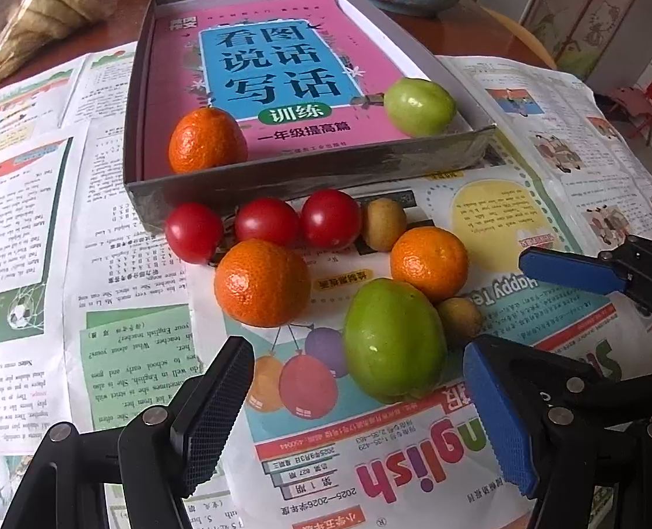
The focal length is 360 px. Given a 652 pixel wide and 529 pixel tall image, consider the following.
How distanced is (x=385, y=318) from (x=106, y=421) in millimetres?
136

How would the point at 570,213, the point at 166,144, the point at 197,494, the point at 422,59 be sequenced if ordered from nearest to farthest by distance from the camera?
the point at 197,494 → the point at 166,144 → the point at 570,213 → the point at 422,59

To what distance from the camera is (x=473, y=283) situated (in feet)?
0.625

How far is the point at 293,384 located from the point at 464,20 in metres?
0.554

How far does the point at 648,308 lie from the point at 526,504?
0.375 ft

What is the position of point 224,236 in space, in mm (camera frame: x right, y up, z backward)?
(-53, 14, -183)

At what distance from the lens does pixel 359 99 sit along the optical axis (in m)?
0.250

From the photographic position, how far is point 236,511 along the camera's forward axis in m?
0.122

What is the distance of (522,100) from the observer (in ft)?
1.029

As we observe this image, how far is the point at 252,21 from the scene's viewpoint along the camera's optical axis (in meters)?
0.309

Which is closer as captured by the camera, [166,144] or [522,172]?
[166,144]

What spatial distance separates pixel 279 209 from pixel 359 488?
132 mm

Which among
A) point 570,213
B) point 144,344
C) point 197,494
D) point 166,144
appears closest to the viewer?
point 197,494

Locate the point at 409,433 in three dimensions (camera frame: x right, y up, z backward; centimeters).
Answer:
(3.6, -7.7, -14.6)

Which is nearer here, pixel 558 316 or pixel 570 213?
pixel 558 316

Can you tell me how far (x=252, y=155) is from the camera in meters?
0.207

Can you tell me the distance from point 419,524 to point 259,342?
110 mm

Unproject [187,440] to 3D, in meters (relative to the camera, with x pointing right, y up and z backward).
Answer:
(-0.032, -0.040, -0.070)

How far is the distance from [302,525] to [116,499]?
8.4 centimetres

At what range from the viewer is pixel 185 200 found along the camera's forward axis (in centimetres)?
17.1

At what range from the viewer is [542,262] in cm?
16.6

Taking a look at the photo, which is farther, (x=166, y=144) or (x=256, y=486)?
(x=166, y=144)

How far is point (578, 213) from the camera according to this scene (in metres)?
0.237
